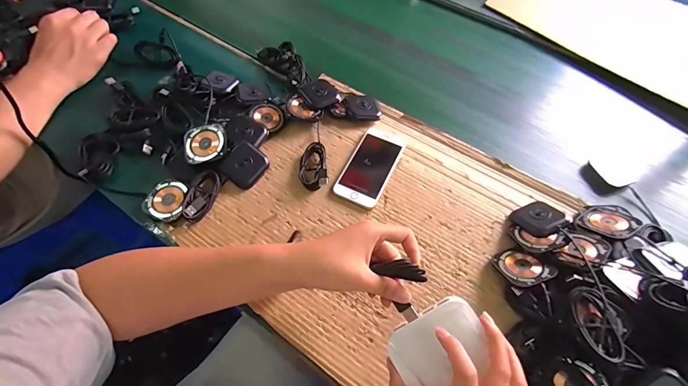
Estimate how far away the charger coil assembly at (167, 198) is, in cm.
46.8
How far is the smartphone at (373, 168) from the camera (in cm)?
50.9
